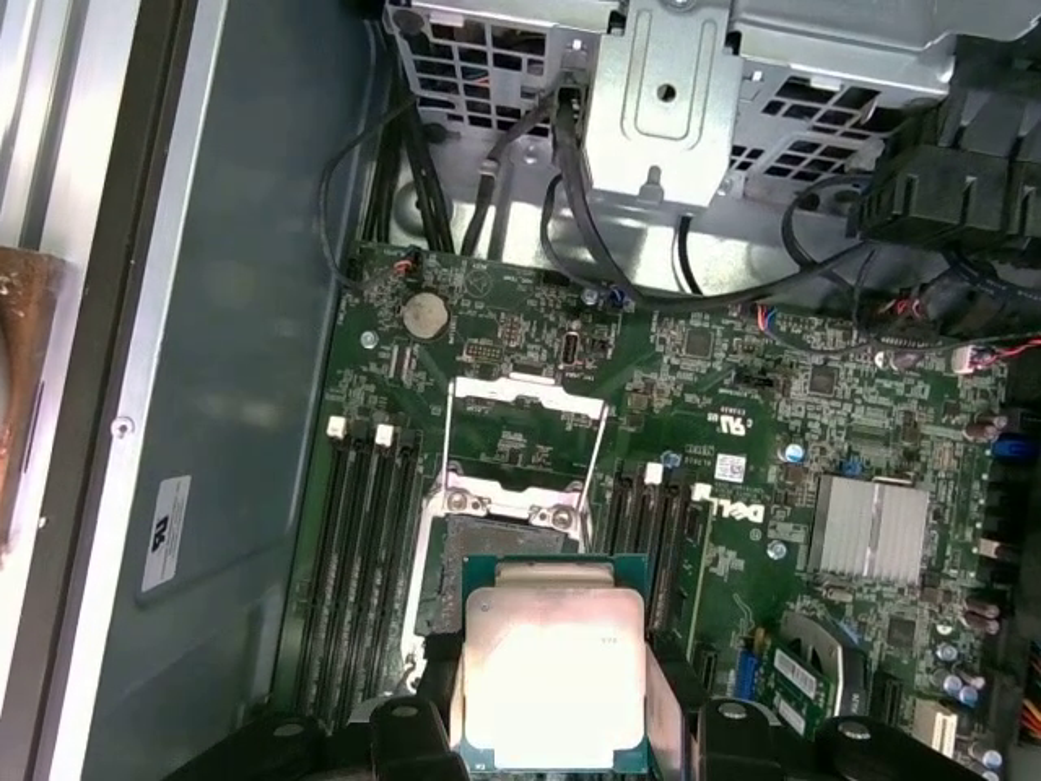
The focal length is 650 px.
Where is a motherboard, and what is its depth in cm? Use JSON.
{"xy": [801, 492], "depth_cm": 28.7}
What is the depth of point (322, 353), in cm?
28.4
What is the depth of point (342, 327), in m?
0.289
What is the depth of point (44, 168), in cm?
31.4
